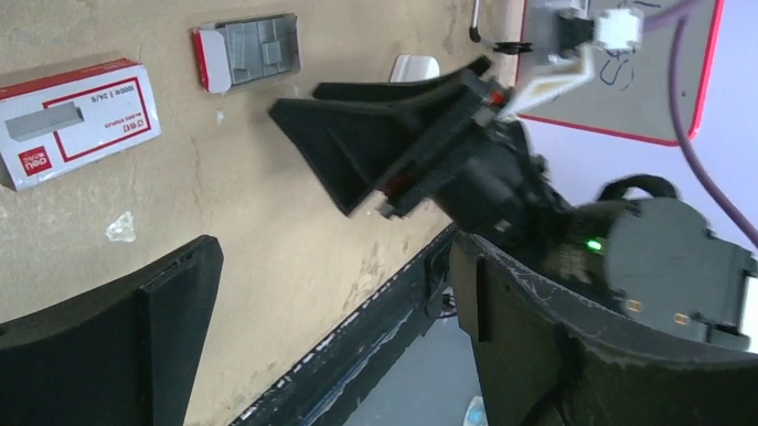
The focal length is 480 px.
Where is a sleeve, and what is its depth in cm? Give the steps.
Pixel: (213, 61)
Opposite edges: (206, 30), (219, 92)
Size in the image = sqrt((219 - 206)^2 + (92 - 30)^2) = 63 px
Actual size: about 3.4 cm
Depth = focal length * actual size / size in the image = 480 * 3.4 / 63 = 25.9 cm
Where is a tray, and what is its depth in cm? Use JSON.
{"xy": [247, 51], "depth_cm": 28.5}
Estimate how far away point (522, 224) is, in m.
0.260
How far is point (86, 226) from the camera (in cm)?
23.0
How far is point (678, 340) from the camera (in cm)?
7.3
